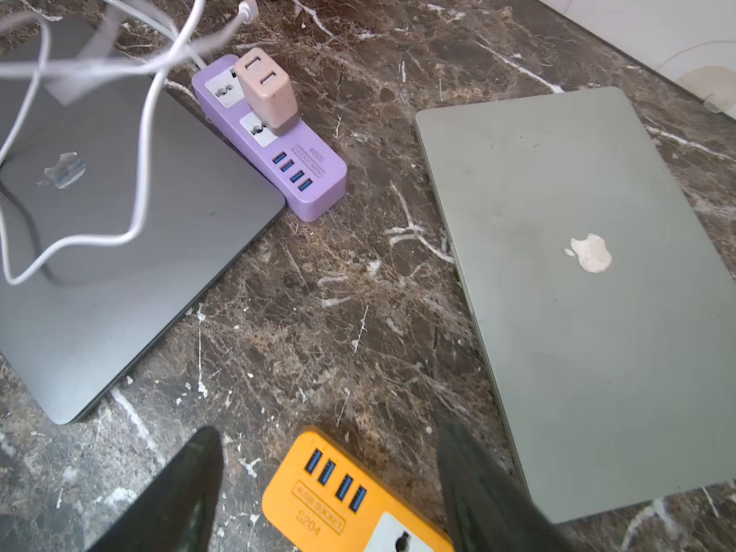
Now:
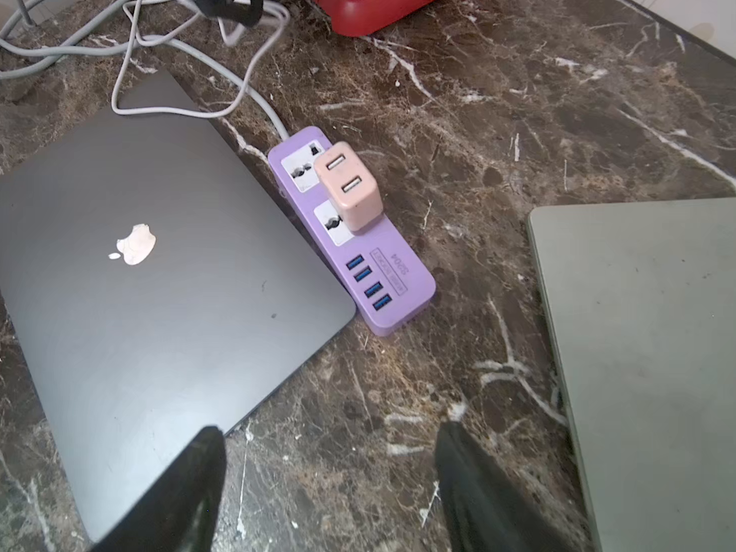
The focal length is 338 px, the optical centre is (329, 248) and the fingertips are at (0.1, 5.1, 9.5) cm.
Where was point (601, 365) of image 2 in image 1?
[473, 214]
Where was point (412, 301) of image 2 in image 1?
[330, 181]
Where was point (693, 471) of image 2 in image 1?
[532, 270]
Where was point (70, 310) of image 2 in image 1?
[0, 237]
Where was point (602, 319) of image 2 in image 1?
[471, 181]
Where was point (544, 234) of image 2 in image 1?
[425, 127]
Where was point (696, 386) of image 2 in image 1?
[532, 217]
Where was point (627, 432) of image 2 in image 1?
[491, 254]
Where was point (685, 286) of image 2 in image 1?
[523, 154]
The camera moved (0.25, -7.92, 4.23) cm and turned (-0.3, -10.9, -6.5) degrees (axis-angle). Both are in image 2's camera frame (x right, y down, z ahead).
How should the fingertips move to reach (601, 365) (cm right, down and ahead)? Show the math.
Same point in image 1: (473, 214)
Lens distortion: small, but non-square pixels can throw off triangulation
Depth by eye ~ 20.9 cm
Right of the camera ~ 16.8 cm
Down from the camera ~ 6.8 cm
From the fingertips = (right, down, depth) - fingertips = (16.8, 6.8, 20.9) - (0.1, 5.1, 9.5) = (16.7, 1.7, 11.4) cm
Between the fingers? no
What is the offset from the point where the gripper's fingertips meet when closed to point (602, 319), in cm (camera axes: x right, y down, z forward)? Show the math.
Same point in image 1: (471, 181)
Lens distortion: small, but non-square pixels can throw off triangulation
Depth by eye ~ 21.8 cm
Right of the camera ~ 17.6 cm
Down from the camera ~ 4.3 cm
From the fingertips = (right, down, depth) - fingertips = (17.6, 4.3, 21.8) - (0.1, 5.1, 9.5) = (17.5, -0.8, 12.3) cm
Between the fingers? no
